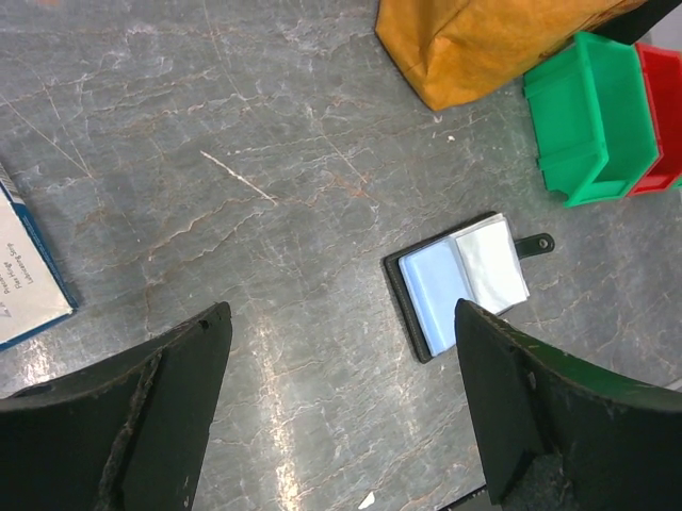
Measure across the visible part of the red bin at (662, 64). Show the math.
True span ≈ 18.1 cm
Edges: (654, 191), (661, 49)
Span in the image = √((661 - 654)² + (191 - 49)²) = 142 px
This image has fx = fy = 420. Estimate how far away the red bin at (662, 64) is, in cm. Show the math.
Depth = focal length × true span / span in the image = 420 × 18.1 / 142 = 53.5 cm
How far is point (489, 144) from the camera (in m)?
0.46
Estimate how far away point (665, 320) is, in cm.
61.2
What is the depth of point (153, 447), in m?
0.09
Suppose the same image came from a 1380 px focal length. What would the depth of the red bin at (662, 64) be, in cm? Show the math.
Depth = focal length × true span / span in the image = 1380 × 18.1 / 142 = 175.9 cm
